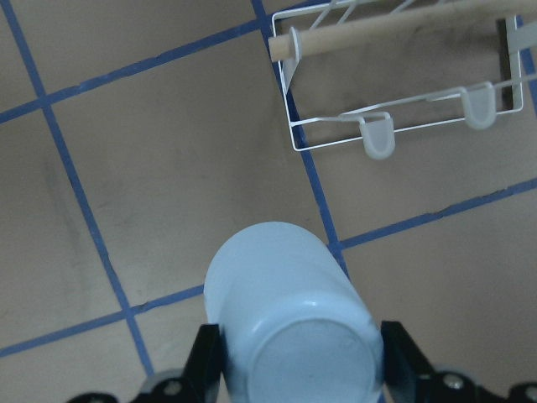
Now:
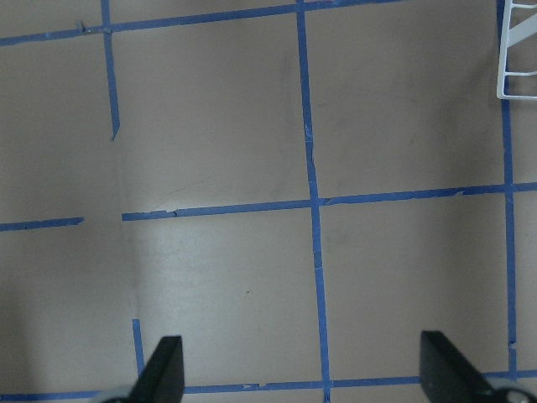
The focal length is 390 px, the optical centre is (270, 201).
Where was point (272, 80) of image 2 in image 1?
[39, 190]
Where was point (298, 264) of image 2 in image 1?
[131, 382]
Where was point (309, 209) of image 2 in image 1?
[124, 321]
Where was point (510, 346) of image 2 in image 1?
out of view
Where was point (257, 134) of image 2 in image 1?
[41, 254]
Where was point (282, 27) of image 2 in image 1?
[30, 129]
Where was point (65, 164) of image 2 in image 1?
out of view
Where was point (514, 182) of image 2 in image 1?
[340, 239]
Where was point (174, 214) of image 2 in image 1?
out of view
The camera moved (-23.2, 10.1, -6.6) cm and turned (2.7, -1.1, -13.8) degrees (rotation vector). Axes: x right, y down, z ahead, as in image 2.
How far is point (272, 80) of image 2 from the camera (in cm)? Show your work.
Match in image 1: (39, 190)
Lens distortion: small
Without the rotation = (39, 190) rotated by (-2.7, 1.1, 13.8) degrees = (57, 155)
Parallax in x = 57 - 272 = -215 px
Pixels from centre = 57 - 270 = -213 px
Depth = (focal length * move right - pixels from centre * move ahead) / parallax = (390 * (-23.2) - (-213) * (-6.6)) / (-215) = (-9048 - 1405.8) / (-215) = -10453.8 / (-215) = 48.6 cm
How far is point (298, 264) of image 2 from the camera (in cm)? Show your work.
Match in image 1: (131, 382)
Lens distortion: small
Without the rotation = (131, 382) rotated by (-2.7, 1.1, 13.8) degrees = (95, 365)
Parallax in x = 95 - 298 = -203 px
Pixels from centre = 95 - 270 = -175 px
Depth = (focal length * move right - pixels from centre * move ahead) / parallax = (390 * (-23.2) - (-175) * (-6.6)) / (-203) = (-9048 - 1155) / (-203) = -10203 / (-203) = 50.3 cm
